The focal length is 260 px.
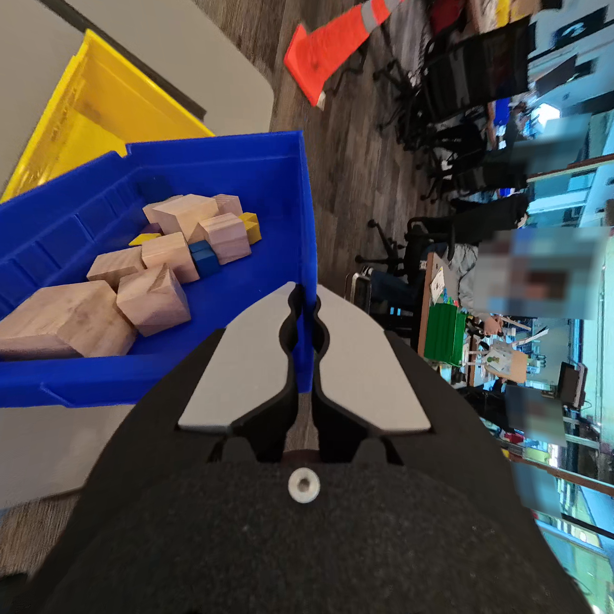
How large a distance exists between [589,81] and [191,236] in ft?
24.882

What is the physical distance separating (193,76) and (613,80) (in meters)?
7.554

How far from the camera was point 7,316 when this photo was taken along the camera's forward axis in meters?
0.161

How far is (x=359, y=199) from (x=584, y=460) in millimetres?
6194

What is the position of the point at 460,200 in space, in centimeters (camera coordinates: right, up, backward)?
(221.9, 155.1, -373.5)

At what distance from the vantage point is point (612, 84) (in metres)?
4.423

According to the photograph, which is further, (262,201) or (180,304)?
(262,201)

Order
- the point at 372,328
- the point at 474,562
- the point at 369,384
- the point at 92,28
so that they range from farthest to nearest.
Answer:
the point at 92,28
the point at 372,328
the point at 369,384
the point at 474,562

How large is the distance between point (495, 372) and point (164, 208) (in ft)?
7.238

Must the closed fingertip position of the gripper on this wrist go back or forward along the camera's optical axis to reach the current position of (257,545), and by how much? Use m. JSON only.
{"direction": "back", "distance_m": 0.101}

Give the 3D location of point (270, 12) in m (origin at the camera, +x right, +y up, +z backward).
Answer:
(-0.198, 1.583, -1.384)

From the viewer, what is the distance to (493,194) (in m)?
4.163

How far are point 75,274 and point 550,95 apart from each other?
7.504 metres

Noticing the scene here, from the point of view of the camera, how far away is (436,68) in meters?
1.972

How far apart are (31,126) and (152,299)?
30.3cm

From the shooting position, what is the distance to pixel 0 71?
277 millimetres

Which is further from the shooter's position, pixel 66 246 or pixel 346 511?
pixel 66 246

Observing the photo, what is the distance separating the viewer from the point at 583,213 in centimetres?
493.9

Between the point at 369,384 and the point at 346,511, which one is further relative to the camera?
the point at 369,384

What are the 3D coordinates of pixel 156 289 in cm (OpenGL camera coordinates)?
(-11.1, 1.3, -18.9)

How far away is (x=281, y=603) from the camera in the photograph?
3.7cm

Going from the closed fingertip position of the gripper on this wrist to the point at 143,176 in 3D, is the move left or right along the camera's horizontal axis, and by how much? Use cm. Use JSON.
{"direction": "left", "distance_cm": 19.2}

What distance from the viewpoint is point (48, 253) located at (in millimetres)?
197

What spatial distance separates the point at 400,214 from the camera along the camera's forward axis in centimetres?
276.0

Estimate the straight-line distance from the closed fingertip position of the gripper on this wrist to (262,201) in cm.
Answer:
24.0

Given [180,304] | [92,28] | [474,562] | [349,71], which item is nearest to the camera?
[474,562]

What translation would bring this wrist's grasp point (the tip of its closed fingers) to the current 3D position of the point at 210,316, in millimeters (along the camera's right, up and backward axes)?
(-81, -18, -75)
